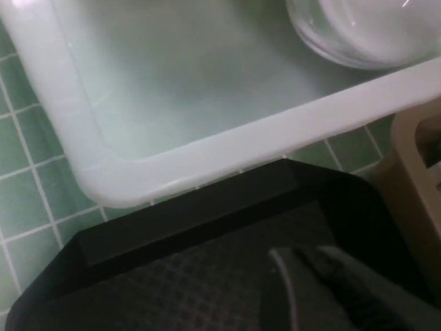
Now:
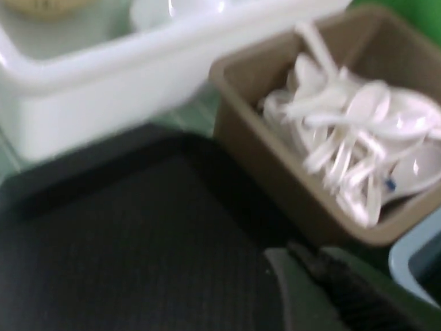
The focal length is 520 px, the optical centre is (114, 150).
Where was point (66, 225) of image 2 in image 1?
[146, 293]
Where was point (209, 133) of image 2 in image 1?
[369, 169]
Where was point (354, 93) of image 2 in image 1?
out of view
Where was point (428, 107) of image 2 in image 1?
out of view
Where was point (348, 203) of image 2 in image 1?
out of view
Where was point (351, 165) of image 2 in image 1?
out of view
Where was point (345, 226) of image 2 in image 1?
out of view
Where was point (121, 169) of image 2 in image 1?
[230, 223]
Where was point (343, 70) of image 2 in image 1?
out of view
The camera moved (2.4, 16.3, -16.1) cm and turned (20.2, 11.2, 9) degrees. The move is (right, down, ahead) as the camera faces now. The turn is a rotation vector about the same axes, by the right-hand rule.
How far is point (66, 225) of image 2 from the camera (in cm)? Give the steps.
In image 1: (146, 293)
Lens distortion: small
Corrected for the turn = (146, 293) rotated by (-20.2, -11.2, -9) degrees = (82, 523)
Disparity in y = 523 - 225 = 298 px
Pixels from centre = 523 - 150 = 373 px
Depth = (focal length * move down - pixels from centre * move ahead) / disparity = (520 * 16.3 - 373 * (-16.1)) / 298 = (8476 - (-6005.3)) / 298 = 14481.3 / 298 = 48.6 cm
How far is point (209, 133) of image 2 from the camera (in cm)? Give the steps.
In image 1: (369, 169)
Lens distortion: small
Corrected for the turn = (369, 169) rotated by (-20.2, -11.2, -9) degrees = (278, 321)
Disparity in y = 321 - 133 = 188 px
Pixels from centre = 321 - 150 = 171 px
Depth = (focal length * move down - pixels from centre * move ahead) / disparity = (520 * 16.3 - 171 * (-16.1)) / 188 = (8476 - (-2753.1)) / 188 = 11229.1 / 188 = 59.7 cm
